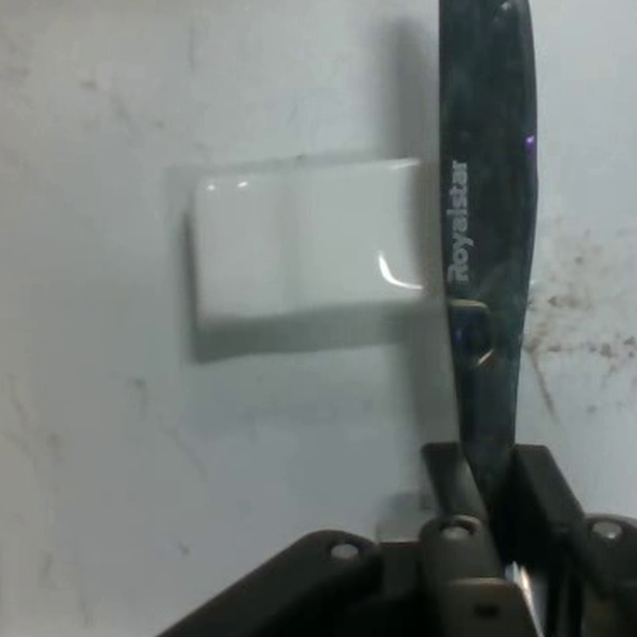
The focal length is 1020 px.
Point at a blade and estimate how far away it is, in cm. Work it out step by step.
Position in the image: (489, 63)
Edges: (441, 206), (534, 205)
Apparent span = √((534 - 441)² + (206 - 205)²) = 93 px
True span ≈ 1.6 cm
Depth = focal length × true span / apparent span = 1020 × 1.6 / 93 = 17.5 cm
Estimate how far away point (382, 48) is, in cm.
23.1
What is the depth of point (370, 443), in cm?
22.0
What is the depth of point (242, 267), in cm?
21.0
